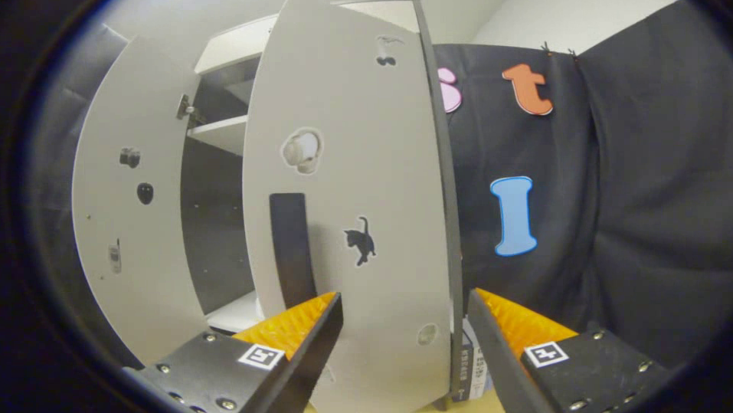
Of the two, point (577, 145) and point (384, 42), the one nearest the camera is point (384, 42).
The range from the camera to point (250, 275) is 680 millimetres.
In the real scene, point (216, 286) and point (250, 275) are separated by 177 millimetres, point to point.
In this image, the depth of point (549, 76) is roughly 729 millimetres.
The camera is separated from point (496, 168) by 800 millimetres.
